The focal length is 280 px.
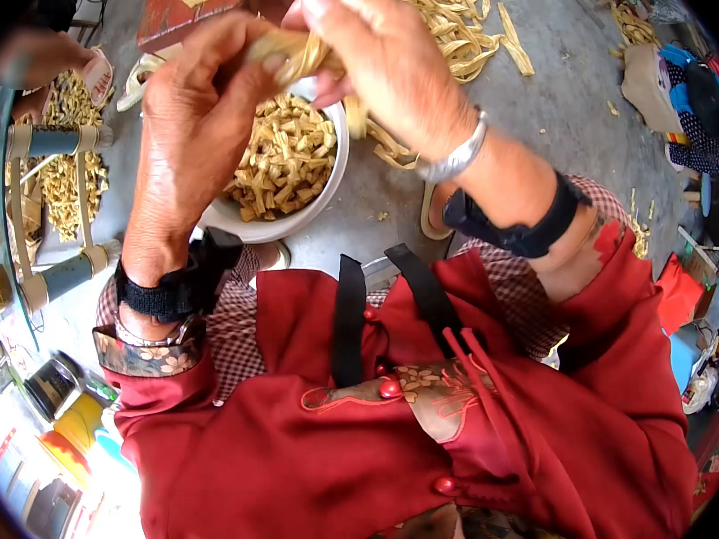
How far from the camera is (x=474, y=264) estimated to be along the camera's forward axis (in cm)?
27.7

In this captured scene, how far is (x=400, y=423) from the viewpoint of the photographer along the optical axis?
162mm

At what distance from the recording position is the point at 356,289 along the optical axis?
0.30 m

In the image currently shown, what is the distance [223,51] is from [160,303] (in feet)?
0.46

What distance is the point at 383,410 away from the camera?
0.517ft

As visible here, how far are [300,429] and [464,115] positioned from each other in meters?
0.23

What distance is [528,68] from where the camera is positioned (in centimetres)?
46.9

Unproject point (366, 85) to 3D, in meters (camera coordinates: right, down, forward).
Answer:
(0.003, -0.086, 0.109)

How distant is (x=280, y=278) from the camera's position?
31.4 cm

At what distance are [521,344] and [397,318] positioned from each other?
0.514 ft

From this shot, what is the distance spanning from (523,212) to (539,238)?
0.078 feet

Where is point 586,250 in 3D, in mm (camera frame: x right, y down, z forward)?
(145, -12, 133)

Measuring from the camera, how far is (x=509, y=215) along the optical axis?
14.2 cm

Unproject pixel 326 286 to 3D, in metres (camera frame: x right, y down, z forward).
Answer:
(-0.037, 0.019, 0.309)

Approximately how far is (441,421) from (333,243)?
0.52m

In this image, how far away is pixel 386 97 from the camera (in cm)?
11.0

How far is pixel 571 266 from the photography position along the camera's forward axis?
5.66 inches
